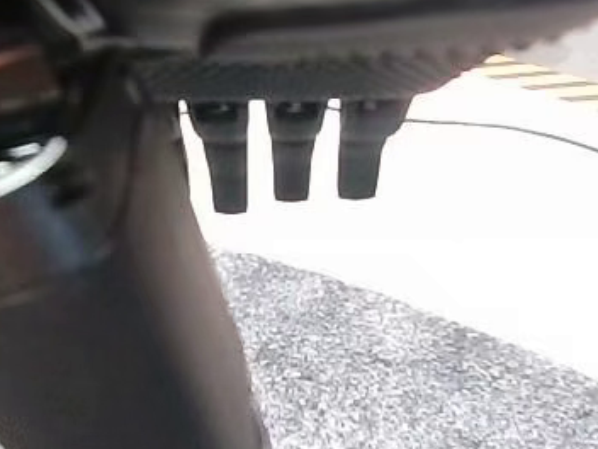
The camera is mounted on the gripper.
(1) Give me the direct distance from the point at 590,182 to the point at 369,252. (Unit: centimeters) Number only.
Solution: 29.2
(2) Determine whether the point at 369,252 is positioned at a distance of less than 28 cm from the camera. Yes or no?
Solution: no
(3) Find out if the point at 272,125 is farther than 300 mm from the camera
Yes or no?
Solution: no
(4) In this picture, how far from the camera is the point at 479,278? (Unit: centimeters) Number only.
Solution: 57.1
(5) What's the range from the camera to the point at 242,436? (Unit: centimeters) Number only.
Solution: 8.5
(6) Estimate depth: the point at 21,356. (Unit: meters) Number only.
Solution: 0.057
